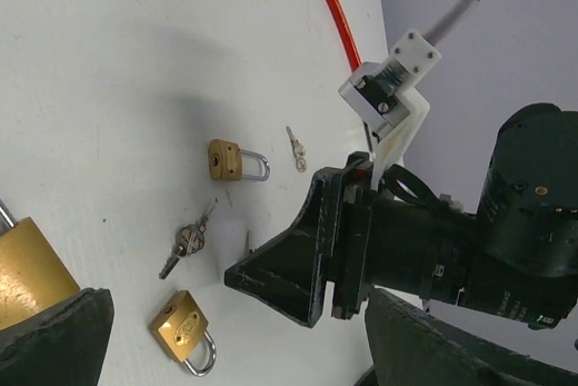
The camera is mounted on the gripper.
Which way is the small brass padlock at (x=180, y=324), left or right of the gripper jaws?
=> Left
The big padlock at (x=15, y=278): how far in front of the fingers, along the direction the hand points, in mm?
=> 30mm
In gripper-forward terms, how far away is the small brass padlock at (x=180, y=324) from the tips, in mm?
=> 58mm
how much further forward from the gripper tips to the small key at (x=189, y=237)
(in mm)
=> 116mm
